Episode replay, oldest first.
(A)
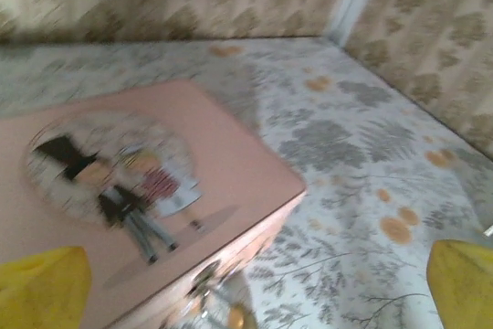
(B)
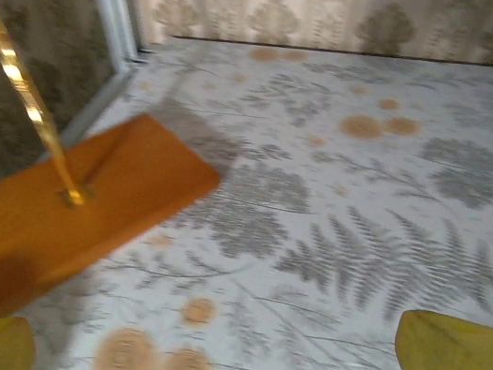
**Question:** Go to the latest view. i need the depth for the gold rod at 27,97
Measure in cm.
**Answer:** 24.2 cm

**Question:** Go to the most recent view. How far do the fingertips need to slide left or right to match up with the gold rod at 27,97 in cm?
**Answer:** left by 12.3 cm

